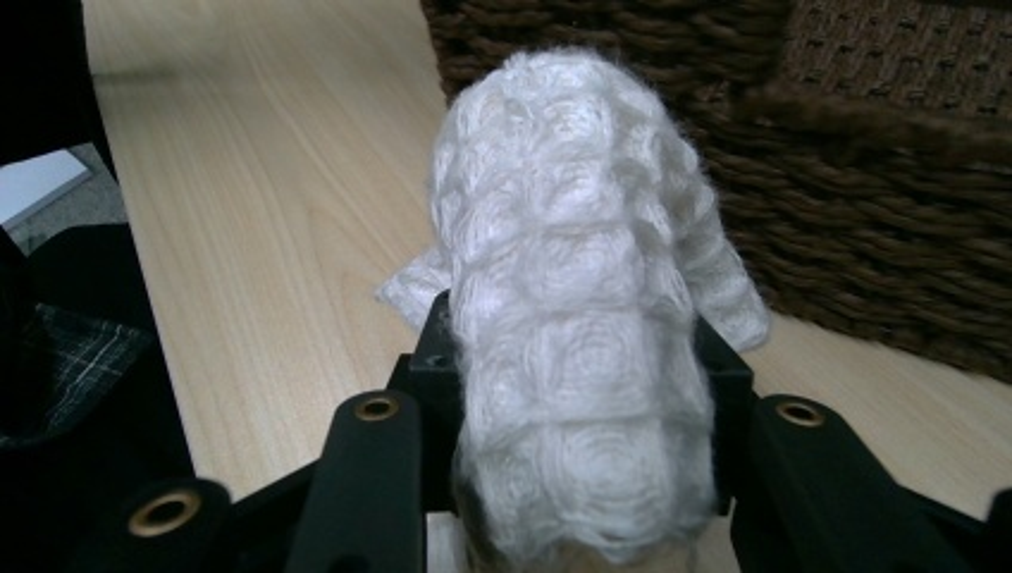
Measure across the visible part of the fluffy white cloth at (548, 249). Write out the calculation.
Physical size ≈ 6.9 cm
Opposite edges: (475, 87), (679, 537)
Size in the image = sqrt((679 - 475)^2 + (537 - 87)^2) = 494 px
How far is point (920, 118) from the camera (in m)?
0.11
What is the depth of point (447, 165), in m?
0.08
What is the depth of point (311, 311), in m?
0.18
